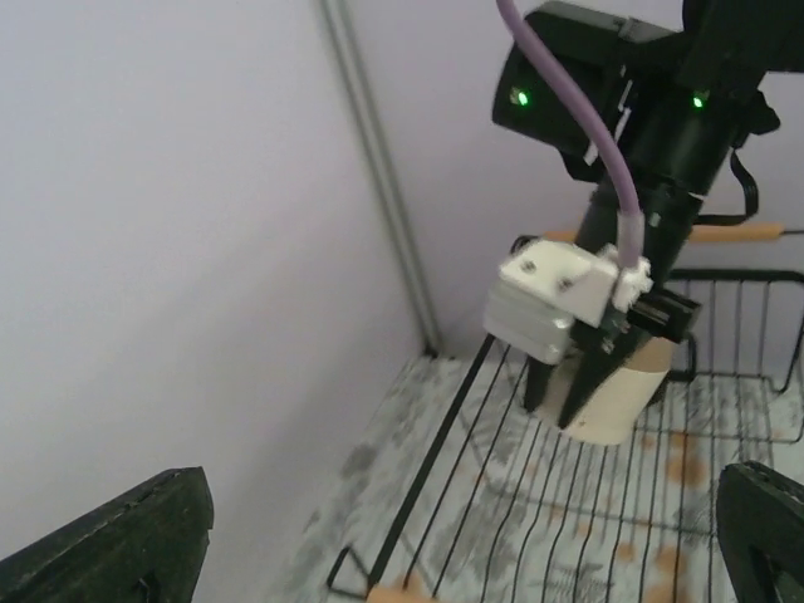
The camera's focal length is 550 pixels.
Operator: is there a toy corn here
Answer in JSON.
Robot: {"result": false}
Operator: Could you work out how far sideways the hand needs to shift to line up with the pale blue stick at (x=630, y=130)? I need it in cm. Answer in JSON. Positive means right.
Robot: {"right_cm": null}
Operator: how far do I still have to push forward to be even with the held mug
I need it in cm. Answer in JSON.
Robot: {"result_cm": 20.4}
